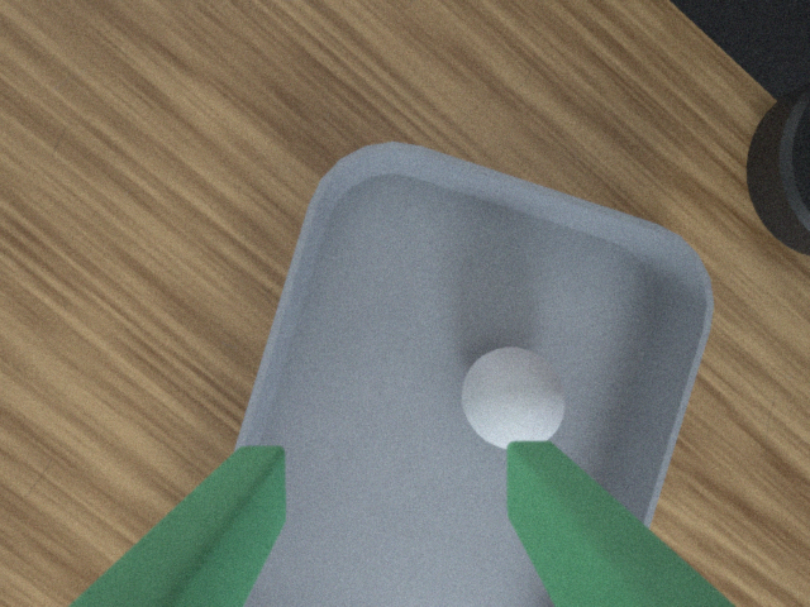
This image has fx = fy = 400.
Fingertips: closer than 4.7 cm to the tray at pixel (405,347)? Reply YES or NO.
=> NO
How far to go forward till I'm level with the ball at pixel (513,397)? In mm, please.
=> ~42 mm
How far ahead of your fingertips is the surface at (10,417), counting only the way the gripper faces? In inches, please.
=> ~3.1 in
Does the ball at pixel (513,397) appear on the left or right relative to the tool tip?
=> right
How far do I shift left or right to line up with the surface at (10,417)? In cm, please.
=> left: 17.7 cm
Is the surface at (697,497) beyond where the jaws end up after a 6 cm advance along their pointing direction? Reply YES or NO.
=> YES
